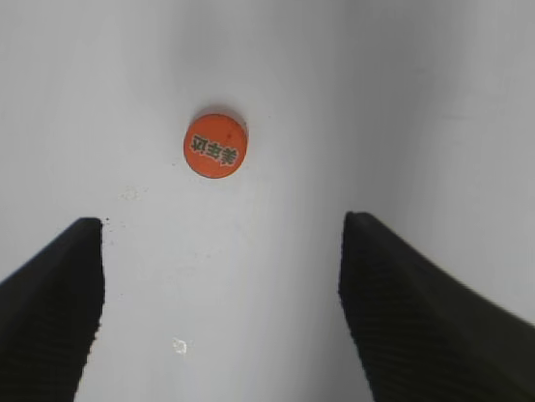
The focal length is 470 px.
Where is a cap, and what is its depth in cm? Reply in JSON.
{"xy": [217, 143], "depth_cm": 20.8}
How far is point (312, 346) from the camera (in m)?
0.24
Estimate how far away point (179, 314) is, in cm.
24.5
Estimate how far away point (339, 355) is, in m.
0.24
